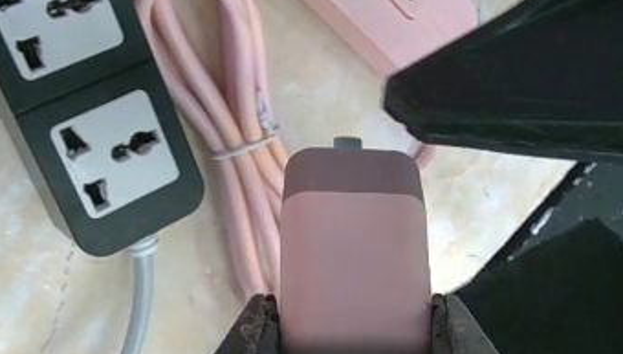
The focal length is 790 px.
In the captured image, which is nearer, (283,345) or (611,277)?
(283,345)

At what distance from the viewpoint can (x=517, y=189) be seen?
1.324 feet

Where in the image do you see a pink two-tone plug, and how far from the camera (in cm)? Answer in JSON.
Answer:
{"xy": [354, 270], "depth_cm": 13.3}

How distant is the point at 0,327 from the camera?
11.37 inches

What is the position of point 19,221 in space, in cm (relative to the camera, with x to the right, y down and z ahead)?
(-10.3, 1.6, 28.5)

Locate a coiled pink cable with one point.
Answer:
(211, 48)

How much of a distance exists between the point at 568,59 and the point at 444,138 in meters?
0.025

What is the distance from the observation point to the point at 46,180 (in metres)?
0.258

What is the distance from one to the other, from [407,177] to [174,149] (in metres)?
0.144

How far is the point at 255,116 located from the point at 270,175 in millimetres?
25

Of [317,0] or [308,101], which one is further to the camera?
[308,101]

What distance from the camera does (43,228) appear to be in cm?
29.0

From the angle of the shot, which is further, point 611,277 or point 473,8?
point 473,8

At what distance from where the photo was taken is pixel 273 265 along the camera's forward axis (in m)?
0.318

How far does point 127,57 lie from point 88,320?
0.106m

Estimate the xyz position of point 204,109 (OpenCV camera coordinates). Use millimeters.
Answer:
(-39, -24, 295)

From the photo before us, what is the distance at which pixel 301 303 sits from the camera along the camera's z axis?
0.128 m

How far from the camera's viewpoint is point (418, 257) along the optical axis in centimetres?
13.5

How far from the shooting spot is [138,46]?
0.863 ft
